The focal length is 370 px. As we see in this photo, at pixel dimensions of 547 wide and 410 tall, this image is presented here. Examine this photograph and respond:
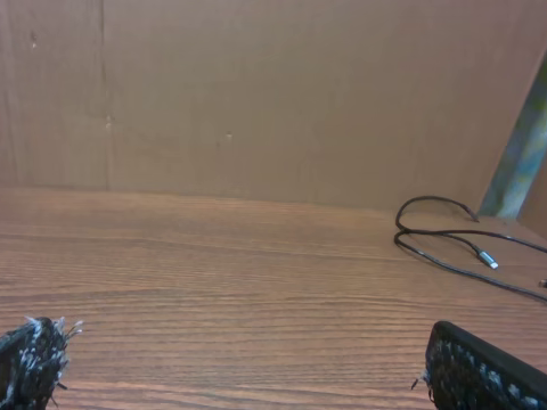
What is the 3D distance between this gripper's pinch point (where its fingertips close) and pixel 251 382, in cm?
24.1

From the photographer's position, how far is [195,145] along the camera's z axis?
0.599 m

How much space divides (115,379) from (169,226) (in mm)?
265

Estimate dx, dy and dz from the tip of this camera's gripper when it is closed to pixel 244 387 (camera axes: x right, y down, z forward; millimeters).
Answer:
(-18, 115, 207)

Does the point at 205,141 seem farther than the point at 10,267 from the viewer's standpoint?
Yes

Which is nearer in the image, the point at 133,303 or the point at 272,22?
the point at 133,303

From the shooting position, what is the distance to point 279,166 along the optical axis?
632 millimetres

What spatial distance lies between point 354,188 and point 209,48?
0.337 metres

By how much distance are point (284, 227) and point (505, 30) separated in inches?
17.75

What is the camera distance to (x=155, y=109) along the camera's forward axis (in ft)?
1.868

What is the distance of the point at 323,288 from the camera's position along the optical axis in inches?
17.31

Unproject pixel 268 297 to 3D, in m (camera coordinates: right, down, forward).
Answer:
(-0.006, 0.103, 0.410)

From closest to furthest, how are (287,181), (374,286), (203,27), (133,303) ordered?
(133,303)
(374,286)
(203,27)
(287,181)

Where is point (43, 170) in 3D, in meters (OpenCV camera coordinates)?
(-0.381, -0.058, 0.586)

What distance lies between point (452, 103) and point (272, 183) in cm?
32.3

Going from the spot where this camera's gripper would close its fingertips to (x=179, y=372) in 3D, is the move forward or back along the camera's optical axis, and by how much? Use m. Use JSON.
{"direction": "forward", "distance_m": 0.210}

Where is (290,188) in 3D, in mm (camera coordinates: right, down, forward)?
(28, -29, 651)

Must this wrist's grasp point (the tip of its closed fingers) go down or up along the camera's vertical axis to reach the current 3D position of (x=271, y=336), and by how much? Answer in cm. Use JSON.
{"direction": "down", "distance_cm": 9.3}

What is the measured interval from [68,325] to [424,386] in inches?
12.82

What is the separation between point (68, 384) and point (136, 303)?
0.103 metres

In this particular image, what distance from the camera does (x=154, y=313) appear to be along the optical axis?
362 millimetres

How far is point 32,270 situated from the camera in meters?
0.396

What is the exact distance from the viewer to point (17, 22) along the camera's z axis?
49.5 cm

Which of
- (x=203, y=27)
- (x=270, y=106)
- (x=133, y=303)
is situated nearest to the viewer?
(x=133, y=303)

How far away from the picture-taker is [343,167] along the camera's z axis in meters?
0.647

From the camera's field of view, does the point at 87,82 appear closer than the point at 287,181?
Yes

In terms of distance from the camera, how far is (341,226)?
601mm
